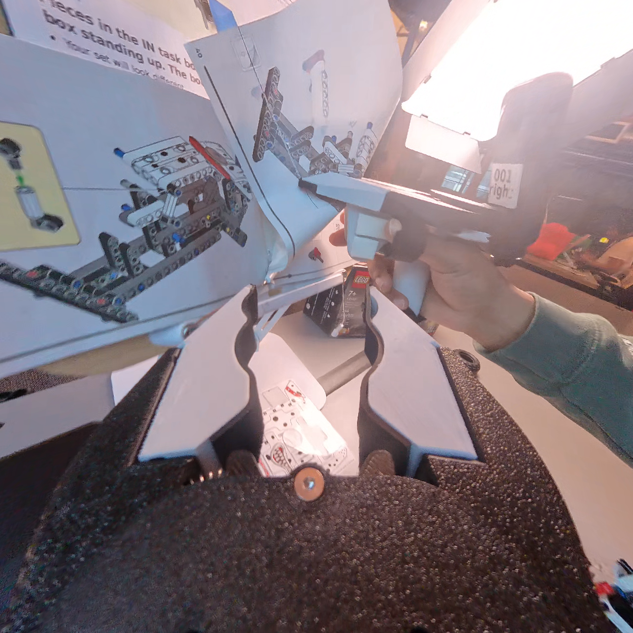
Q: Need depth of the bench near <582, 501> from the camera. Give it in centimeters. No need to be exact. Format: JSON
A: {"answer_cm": 33}
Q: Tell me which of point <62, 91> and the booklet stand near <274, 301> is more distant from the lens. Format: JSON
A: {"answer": "booklet stand near <274, 301>"}
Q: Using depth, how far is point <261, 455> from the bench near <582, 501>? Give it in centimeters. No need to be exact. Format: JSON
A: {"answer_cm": 40}
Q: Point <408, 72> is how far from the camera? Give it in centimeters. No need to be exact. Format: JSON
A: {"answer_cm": 41}
